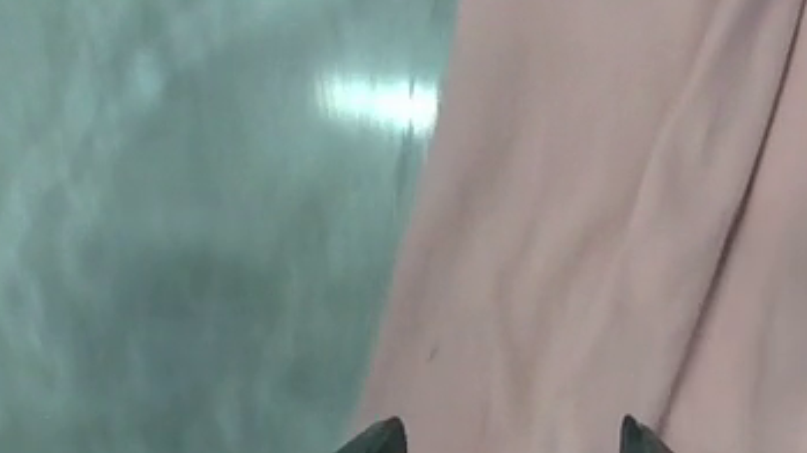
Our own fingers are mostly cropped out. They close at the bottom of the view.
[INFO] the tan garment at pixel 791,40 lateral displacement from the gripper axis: Right 8 centimeters.
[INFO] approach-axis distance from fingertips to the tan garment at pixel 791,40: 17 centimeters.
